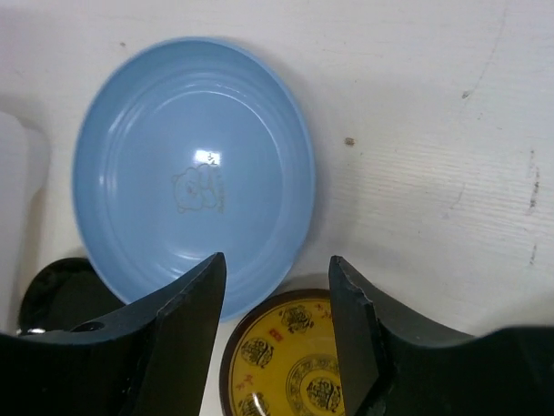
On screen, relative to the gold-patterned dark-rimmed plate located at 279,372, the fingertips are higher.
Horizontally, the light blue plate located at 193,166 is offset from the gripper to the left.
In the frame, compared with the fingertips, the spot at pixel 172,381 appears lower.
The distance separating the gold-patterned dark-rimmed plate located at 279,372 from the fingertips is 136 millimeters.
